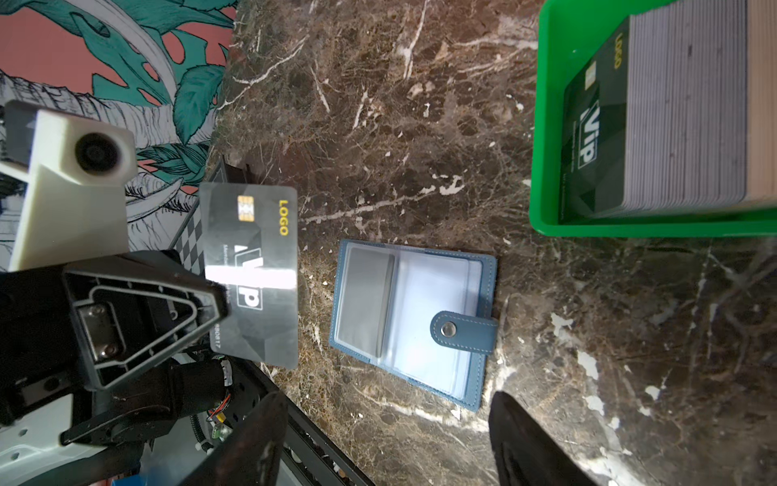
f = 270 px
Query: I need to center on the open card holder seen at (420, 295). Shift left or right?
Result: Right
Query: How much more must the gripper move forward for its fingers to be level with the black VIP card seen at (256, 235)? Roughly is fine.
Result: 6 cm
Query: Please check if the fingers are aligned to the black VIP card within 5 cm.
Result: No
Query: Is the gripper going to be short of the open card holder even after moving 8 cm in the direction it points?
Result: Yes
